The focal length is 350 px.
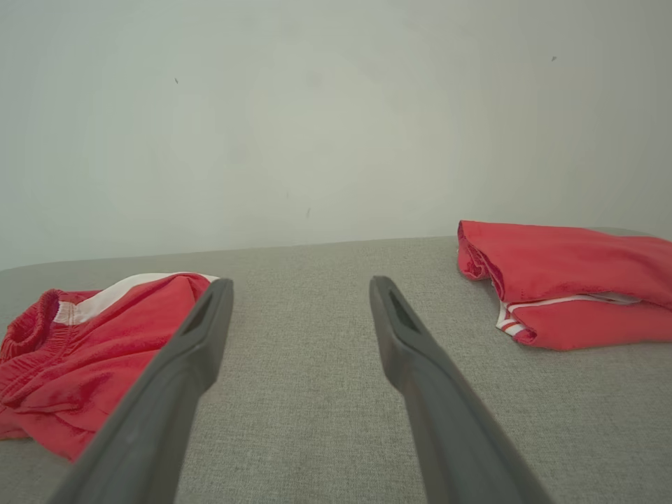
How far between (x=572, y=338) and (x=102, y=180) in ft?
2.48

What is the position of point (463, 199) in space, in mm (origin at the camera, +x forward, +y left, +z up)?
(599, -214, 87)

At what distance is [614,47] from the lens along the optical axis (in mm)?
499

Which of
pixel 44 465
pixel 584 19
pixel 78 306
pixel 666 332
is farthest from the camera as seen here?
pixel 584 19

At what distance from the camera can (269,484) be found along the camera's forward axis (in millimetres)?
178

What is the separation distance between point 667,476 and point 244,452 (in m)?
0.23

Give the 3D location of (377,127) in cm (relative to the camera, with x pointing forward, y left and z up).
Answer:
(56.6, -6.6, 19.9)

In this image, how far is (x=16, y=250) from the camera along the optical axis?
712 millimetres

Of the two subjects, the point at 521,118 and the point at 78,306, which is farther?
the point at 521,118

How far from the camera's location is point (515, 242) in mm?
346

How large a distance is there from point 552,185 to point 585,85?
146 millimetres

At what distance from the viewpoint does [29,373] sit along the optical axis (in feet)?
0.70

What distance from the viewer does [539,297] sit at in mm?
274

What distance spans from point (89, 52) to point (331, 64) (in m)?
0.41

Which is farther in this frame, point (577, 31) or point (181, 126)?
point (181, 126)

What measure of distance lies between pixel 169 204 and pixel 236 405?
527 millimetres

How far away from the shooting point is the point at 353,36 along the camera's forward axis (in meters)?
0.52

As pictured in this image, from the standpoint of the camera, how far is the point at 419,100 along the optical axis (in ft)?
1.80

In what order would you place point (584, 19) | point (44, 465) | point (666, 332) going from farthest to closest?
point (584, 19)
point (666, 332)
point (44, 465)

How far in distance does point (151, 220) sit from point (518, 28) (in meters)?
0.68

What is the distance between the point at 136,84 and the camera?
56.8cm

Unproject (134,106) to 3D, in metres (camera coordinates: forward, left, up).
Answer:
(0.581, 0.347, 0.252)
